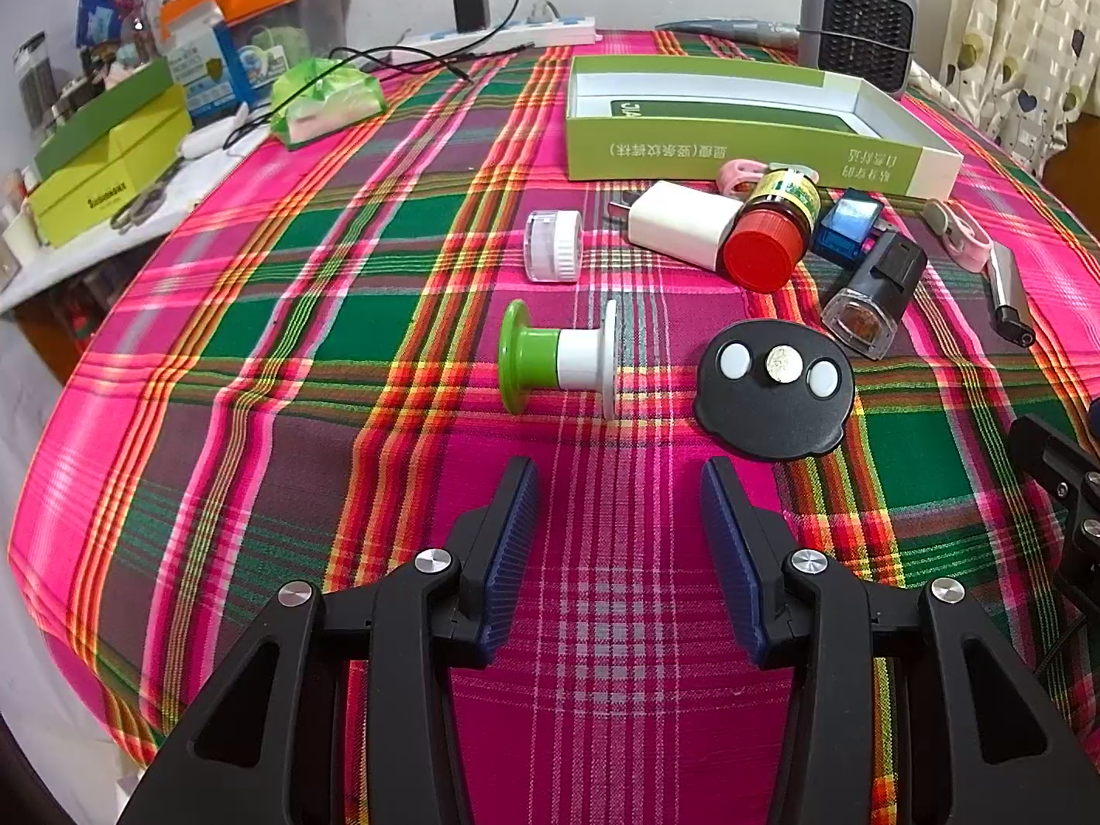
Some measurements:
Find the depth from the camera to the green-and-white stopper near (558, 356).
Relative to the camera, the green-and-white stopper near (558, 356) sits at a depth of 12.3 centimetres.
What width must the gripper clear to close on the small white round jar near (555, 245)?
To fit around the small white round jar near (555, 245), the fingers should spread 2.1 centimetres.
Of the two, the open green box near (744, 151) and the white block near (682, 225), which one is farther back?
Between the white block near (682, 225) and the open green box near (744, 151), the one that lies farther from the camera is the open green box.
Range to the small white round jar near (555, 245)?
The small white round jar near (555, 245) has a depth from the camera of 16.2 centimetres.
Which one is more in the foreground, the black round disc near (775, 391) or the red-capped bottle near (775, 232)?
Checking the black round disc near (775, 391) against the red-capped bottle near (775, 232), the one with less depth is the black round disc.
